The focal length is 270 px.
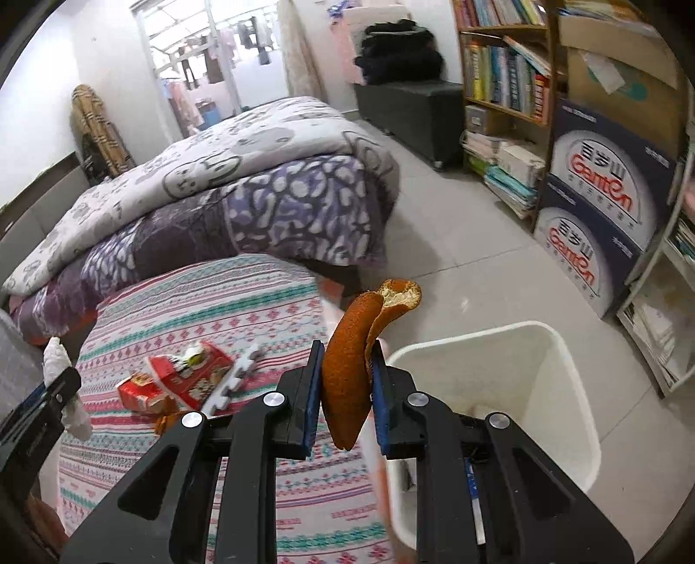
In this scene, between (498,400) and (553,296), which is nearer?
(498,400)

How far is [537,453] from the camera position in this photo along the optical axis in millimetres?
45

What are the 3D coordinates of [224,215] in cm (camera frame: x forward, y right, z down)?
(46.4, -23.8, -13.1)

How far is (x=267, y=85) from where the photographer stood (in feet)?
6.139

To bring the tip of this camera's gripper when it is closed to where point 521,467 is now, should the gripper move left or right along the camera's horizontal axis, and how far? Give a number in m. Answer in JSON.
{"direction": "right", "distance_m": 0.044}

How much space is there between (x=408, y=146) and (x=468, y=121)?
0.574m

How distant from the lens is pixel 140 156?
184.2 cm

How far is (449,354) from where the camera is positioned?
282mm

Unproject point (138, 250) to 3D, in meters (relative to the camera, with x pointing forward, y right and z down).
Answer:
(0.458, -0.468, -0.073)

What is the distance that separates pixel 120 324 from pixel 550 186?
109.5 centimetres

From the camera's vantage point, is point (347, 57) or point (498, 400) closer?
point (498, 400)

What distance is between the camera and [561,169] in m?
0.501

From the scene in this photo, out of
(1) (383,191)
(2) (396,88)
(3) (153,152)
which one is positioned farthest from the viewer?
(3) (153,152)

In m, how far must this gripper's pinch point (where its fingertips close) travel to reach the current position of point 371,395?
0.038

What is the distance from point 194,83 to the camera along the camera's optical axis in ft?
5.422

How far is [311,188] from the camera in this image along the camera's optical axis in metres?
0.457

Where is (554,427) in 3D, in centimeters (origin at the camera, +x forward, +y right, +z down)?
(22.0, 25.6, 17.9)

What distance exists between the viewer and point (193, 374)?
9.94 inches

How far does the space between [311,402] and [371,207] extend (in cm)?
47.9

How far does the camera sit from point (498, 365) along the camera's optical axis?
0.300 metres

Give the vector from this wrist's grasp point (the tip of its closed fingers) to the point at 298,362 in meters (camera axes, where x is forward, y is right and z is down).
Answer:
(0.162, -0.058, 0.053)

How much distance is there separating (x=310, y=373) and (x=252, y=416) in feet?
0.100

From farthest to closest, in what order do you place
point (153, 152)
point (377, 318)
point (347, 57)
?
1. point (153, 152)
2. point (347, 57)
3. point (377, 318)

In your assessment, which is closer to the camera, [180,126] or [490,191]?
[490,191]

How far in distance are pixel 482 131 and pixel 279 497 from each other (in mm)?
1160

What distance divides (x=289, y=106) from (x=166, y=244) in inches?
38.67

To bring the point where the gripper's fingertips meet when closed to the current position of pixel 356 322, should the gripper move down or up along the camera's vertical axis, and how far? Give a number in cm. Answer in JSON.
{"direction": "up", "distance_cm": 2.1}
